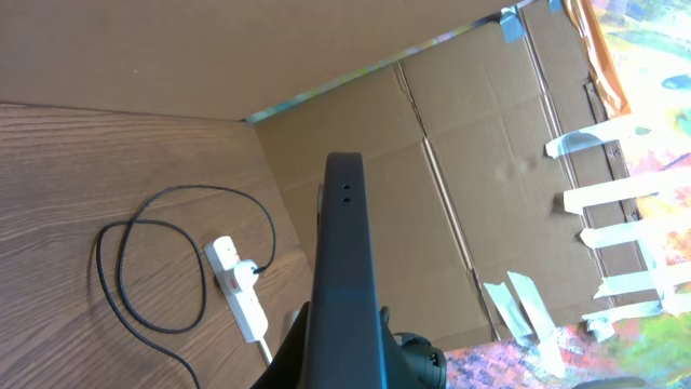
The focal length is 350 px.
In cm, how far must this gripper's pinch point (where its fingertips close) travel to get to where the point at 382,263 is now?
91.7

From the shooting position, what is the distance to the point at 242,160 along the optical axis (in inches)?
34.85

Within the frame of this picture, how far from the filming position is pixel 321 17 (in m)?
0.512

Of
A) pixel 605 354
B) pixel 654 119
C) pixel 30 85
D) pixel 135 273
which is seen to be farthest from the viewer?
pixel 605 354

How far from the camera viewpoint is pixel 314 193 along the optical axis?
101.0 centimetres

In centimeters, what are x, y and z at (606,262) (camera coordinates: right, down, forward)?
(65.5, 16.9, 87.5)

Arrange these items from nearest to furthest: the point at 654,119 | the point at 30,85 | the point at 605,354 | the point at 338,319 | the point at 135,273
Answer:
the point at 338,319 < the point at 30,85 < the point at 135,273 < the point at 654,119 < the point at 605,354

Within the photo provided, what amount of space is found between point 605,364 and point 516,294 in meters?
0.298

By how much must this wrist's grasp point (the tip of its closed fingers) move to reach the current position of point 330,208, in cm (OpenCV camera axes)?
(-0.3, -3.0, 0.3)

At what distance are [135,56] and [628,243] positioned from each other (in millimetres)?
1092

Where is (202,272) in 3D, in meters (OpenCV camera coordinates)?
(-0.255, 0.137, 0.619)

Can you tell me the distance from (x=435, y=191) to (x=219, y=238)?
1.817 feet

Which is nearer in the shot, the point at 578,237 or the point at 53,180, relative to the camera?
the point at 53,180

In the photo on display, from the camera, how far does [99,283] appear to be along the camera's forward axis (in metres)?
0.442

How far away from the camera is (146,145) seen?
0.599 metres

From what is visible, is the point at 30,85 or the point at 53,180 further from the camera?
the point at 53,180

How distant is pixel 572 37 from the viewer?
83.2 centimetres

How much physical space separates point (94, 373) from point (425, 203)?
76.0cm

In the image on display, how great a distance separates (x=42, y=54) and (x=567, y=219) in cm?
103.4

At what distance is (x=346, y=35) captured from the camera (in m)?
0.614

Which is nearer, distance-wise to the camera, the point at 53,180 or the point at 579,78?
the point at 53,180

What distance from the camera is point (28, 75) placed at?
0.379 meters

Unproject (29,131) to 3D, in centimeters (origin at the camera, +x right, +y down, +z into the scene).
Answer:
(-38.8, -7.8, 42.5)

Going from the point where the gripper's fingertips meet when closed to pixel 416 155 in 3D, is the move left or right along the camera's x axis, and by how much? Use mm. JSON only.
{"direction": "right", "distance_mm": 185}

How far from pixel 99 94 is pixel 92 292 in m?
0.266

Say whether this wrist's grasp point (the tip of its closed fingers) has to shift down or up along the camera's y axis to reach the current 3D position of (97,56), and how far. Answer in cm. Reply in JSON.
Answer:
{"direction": "up", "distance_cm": 19.2}

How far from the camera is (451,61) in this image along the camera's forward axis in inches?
34.76
